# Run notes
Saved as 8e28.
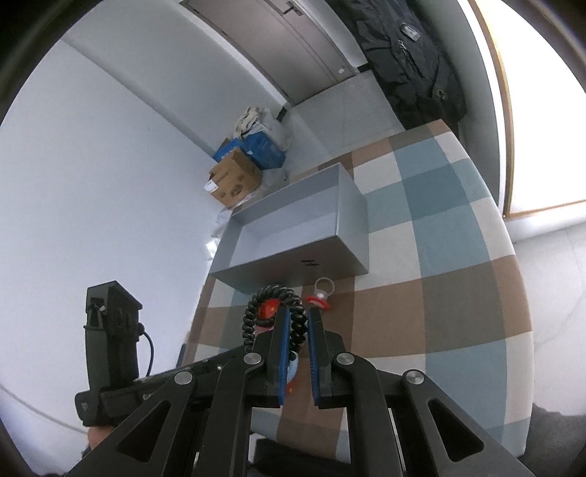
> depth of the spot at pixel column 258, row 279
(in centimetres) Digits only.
25.0
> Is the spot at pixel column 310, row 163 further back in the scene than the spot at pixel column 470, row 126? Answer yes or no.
Yes
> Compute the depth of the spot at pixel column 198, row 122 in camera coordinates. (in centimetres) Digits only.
125.5
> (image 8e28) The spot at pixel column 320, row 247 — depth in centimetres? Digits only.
18.2
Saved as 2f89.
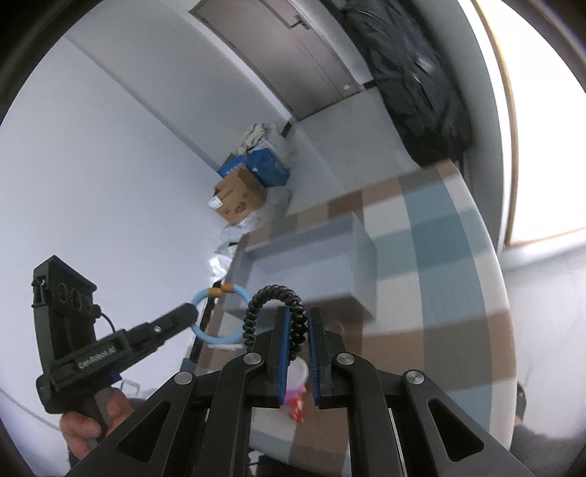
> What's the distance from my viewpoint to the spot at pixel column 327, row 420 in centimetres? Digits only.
17.8
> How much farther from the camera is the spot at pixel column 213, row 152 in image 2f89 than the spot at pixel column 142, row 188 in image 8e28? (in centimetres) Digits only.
47.1
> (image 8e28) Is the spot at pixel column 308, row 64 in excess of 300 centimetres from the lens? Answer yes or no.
No
